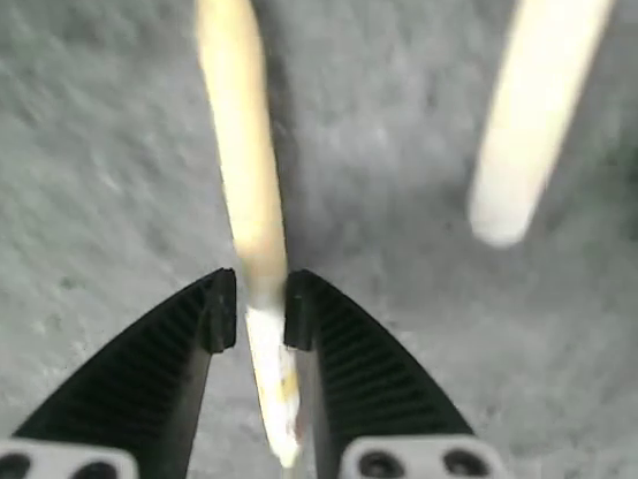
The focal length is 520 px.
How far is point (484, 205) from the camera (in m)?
0.109
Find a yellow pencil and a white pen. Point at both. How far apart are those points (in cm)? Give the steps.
Yellow pencil: pixel (241, 146), depth ≈ 10.5 cm
White pen: pixel (540, 77), depth ≈ 9.1 cm
Gap across the image ≈ 5.4 cm
Depth gap = 10.5 - 9.1 = 1.4 cm
Straight-line distance = √(gap across the image² + depth gap²) = √(5.4² + 1.4²) = 5.6 cm
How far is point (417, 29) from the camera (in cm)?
9.4
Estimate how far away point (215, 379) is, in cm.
15.6
